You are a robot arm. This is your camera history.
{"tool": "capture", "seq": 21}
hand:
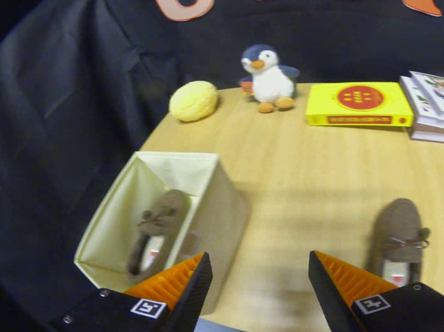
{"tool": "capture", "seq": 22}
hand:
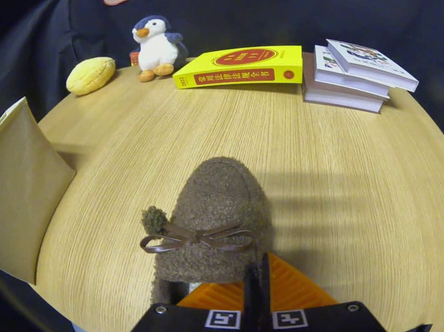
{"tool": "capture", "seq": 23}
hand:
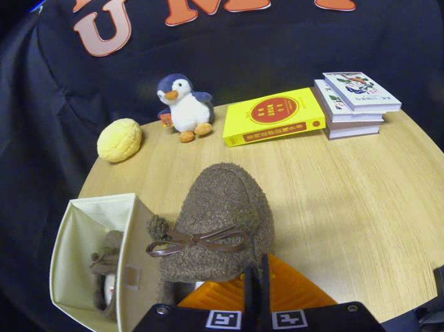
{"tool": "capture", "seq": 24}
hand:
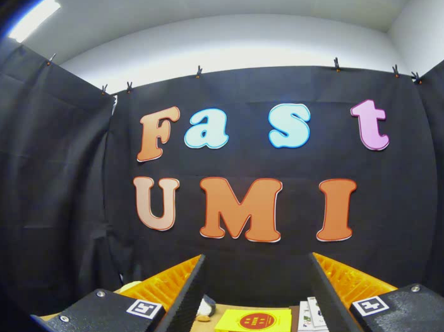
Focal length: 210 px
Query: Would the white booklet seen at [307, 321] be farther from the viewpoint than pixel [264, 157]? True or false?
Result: False.
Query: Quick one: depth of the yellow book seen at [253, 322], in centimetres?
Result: Roughly 50.9 cm.
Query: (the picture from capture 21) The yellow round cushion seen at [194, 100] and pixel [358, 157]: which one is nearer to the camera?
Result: Pixel [358, 157].
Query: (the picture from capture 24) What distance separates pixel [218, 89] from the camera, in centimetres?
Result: Roughly 109.8 cm.
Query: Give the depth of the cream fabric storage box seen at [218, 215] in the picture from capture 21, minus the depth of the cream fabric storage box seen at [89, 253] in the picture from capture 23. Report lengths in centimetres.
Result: -5.4 cm.
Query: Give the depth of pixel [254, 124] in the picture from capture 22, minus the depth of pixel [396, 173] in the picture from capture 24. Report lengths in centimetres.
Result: -38.3 cm.
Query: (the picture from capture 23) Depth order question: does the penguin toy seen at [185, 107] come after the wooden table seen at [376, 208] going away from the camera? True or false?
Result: True.
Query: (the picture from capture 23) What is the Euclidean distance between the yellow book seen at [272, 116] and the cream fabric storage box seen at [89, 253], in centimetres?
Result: Roughly 57.3 cm.
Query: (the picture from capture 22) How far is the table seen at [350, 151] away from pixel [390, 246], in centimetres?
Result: Roughly 15.7 cm.
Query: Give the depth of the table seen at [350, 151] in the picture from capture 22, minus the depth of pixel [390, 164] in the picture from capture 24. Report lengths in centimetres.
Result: -46.3 cm.
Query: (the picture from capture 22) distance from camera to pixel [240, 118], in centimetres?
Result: Roughly 32.0 cm.
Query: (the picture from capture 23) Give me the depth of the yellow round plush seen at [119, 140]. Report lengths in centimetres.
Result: Roughly 58.7 cm.
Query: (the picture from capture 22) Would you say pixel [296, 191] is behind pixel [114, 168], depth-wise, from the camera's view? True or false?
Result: False.
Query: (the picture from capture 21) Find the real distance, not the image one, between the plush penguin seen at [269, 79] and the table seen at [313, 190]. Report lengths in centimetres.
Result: Roughly 36.5 cm.
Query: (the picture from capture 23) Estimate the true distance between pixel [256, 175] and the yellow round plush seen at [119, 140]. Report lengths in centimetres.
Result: Roughly 43.4 cm.
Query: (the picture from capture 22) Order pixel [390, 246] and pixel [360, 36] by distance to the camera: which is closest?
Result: Pixel [390, 246].
